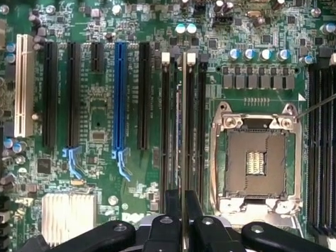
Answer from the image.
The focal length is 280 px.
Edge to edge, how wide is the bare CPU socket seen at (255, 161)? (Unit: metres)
0.049
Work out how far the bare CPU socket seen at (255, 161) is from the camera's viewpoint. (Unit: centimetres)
23.7
